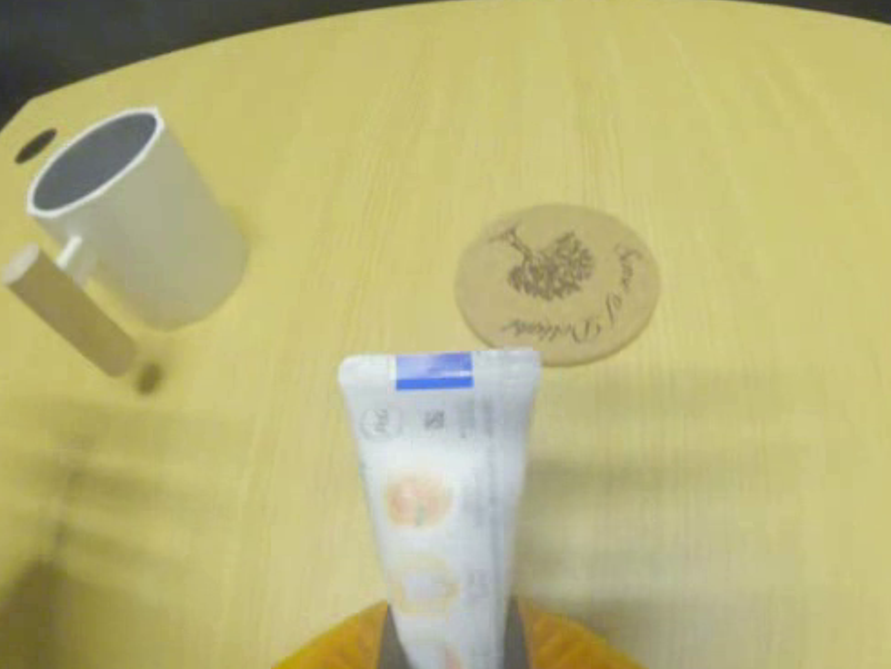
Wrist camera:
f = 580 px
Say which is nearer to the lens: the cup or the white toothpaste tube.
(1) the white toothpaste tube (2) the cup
1

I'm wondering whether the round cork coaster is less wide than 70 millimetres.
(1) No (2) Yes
1

